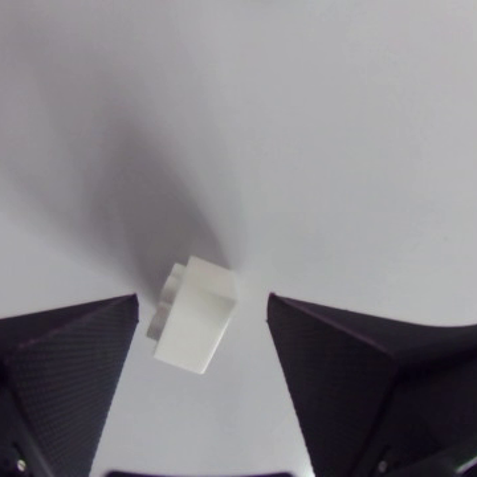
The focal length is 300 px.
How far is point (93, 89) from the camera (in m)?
0.11
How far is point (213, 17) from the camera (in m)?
0.11
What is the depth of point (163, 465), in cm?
14.5
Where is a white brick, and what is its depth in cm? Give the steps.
Pixel: (195, 318)
Edges: (158, 301), (227, 326)
Apparent size = √((227 - 158)² + (326 - 301)²) = 73 px
Physical size ≈ 2.5 cm
Distance from the camera = focal length × physical size / apparent size = 300 × 2.5 / 73 = 10.3 cm
